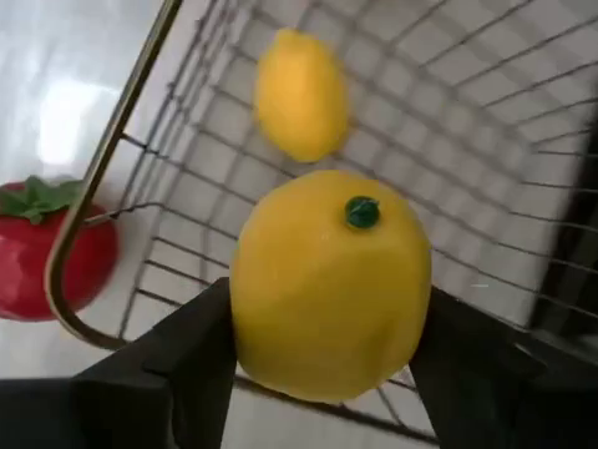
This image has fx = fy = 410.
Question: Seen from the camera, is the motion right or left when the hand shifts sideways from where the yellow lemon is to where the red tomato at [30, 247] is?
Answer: left

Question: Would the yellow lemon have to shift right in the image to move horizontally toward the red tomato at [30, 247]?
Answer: no

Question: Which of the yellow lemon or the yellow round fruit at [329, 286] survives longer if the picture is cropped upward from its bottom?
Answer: the yellow lemon

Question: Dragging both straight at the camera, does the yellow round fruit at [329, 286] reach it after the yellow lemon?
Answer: no

